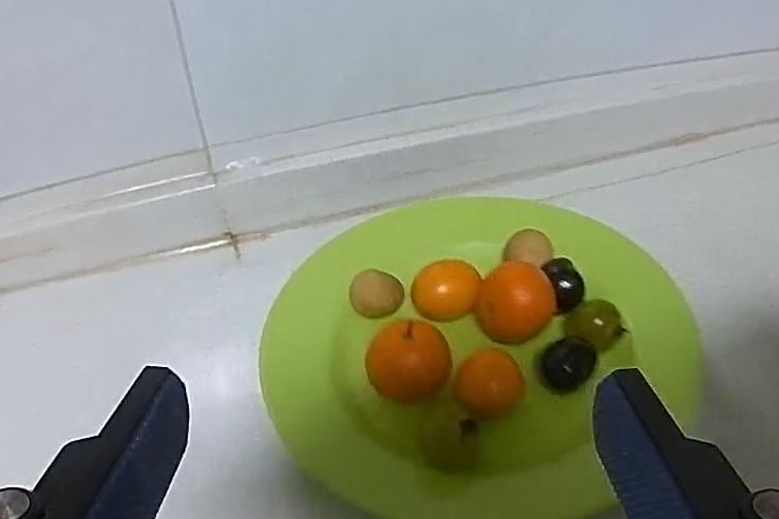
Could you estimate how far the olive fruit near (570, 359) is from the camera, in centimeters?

28.4 cm

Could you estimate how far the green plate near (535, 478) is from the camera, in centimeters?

25.1 cm

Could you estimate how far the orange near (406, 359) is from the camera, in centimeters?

28.3 cm

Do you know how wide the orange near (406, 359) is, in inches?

1.5 in

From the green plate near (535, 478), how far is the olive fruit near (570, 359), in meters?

0.059 m

